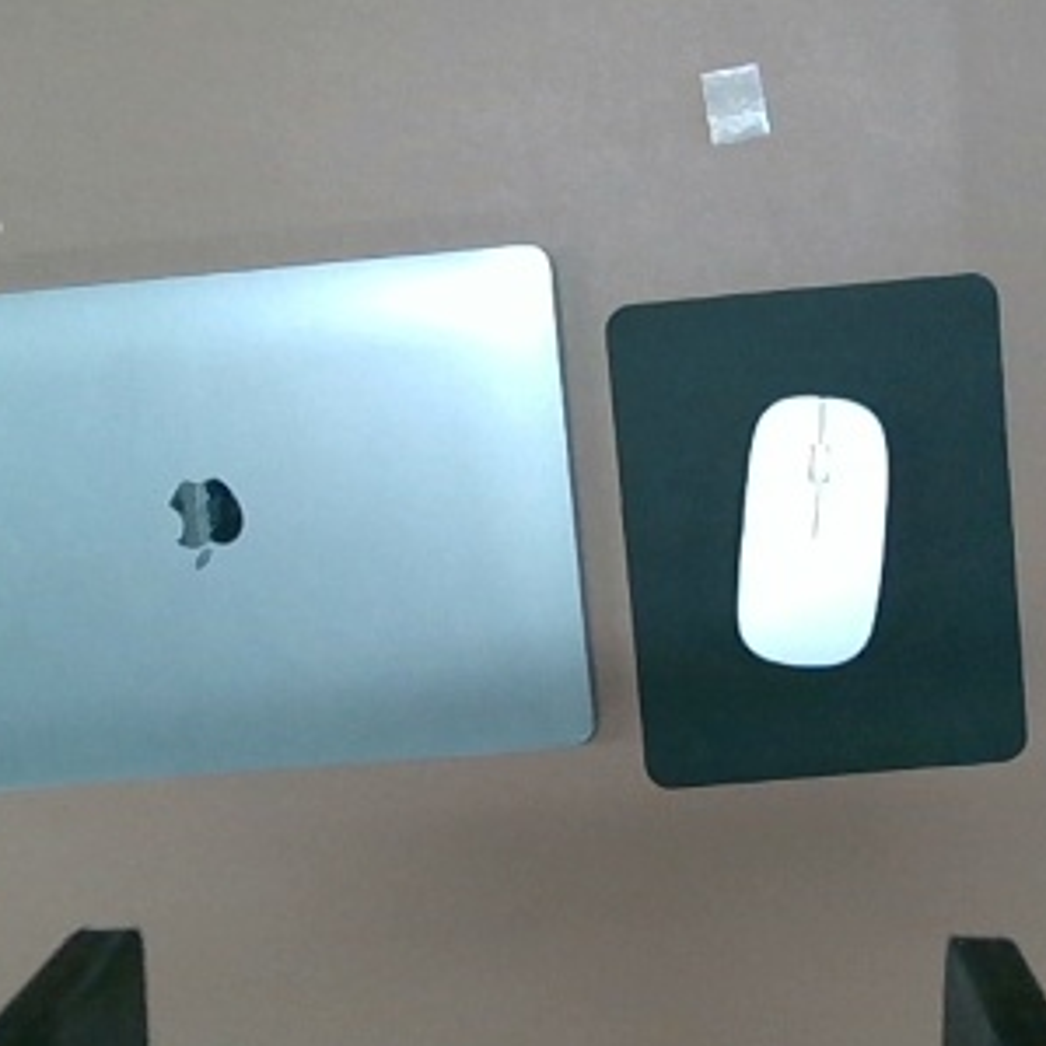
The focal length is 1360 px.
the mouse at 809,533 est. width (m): 0.059
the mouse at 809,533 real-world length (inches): 4.4
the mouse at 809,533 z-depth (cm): 55.2
